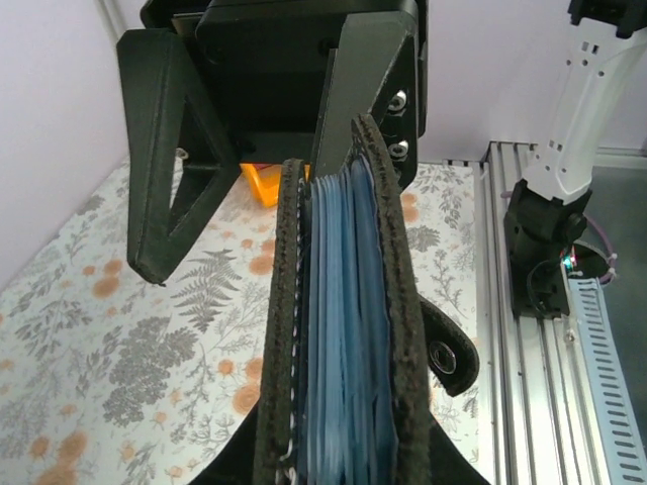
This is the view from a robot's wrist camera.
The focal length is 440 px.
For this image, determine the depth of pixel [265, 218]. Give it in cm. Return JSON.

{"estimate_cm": 75.0}

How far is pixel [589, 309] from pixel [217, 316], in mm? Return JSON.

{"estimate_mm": 502}

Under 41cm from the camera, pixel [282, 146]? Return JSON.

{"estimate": true}

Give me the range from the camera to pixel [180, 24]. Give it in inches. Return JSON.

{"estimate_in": 6.0}

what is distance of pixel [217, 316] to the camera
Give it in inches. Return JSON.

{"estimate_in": 24.1}

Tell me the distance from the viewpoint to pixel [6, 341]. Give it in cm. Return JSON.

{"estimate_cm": 61.1}

